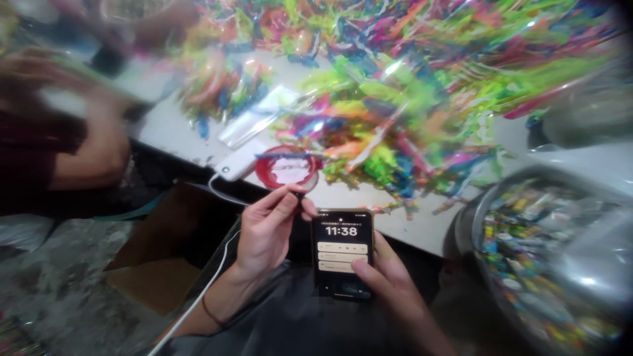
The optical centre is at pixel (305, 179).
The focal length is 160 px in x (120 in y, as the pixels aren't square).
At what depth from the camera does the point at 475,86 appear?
38.1 cm

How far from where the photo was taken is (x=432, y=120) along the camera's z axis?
30.1 centimetres

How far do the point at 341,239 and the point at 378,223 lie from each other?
0.592 ft

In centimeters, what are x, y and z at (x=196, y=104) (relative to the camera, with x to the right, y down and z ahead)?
(-32.3, -29.6, 46.3)

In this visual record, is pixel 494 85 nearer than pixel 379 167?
No

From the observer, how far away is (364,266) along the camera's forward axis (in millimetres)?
167

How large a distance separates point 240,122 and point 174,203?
0.575 meters

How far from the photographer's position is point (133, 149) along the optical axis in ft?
1.733

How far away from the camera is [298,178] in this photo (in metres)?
0.381

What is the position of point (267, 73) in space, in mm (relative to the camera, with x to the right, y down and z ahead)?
(-124, -460, 510)

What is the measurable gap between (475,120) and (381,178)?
293 millimetres

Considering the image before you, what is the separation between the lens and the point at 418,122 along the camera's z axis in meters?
0.295

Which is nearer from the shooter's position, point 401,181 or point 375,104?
point 375,104

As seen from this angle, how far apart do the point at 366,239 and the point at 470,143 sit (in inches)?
16.13

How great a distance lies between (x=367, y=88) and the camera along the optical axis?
28.5 cm

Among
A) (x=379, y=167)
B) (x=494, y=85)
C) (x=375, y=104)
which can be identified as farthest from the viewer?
(x=494, y=85)

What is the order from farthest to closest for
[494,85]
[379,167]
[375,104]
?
[494,85] → [379,167] → [375,104]

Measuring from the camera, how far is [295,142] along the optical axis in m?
0.409

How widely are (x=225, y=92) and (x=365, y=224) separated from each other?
0.596 m

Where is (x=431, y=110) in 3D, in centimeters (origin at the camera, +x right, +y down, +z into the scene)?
(24.4, -17.7, 30.3)

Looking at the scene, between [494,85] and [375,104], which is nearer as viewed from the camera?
[375,104]

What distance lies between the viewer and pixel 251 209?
0.192 m

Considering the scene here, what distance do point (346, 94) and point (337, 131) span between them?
0.096m
